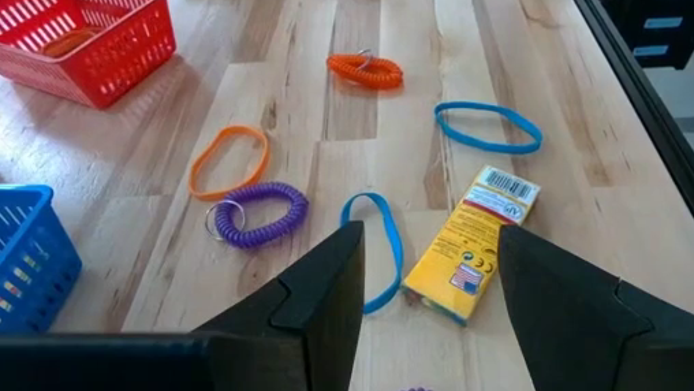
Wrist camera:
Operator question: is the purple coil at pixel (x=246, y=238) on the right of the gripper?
no

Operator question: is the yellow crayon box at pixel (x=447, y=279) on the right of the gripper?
yes

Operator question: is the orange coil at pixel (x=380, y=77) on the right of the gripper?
no

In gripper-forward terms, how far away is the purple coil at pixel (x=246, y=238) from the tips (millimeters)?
~126 millimeters

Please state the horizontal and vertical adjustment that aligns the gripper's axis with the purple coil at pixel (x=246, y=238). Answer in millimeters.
93 millimeters left / 66 millimeters down

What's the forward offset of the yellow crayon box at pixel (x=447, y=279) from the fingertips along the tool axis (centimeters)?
~9.2 centimeters

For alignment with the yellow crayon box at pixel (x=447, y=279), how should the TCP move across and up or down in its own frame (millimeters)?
18 millimeters right / 70 millimeters down

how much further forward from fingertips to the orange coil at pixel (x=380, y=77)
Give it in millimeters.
~248 millimeters

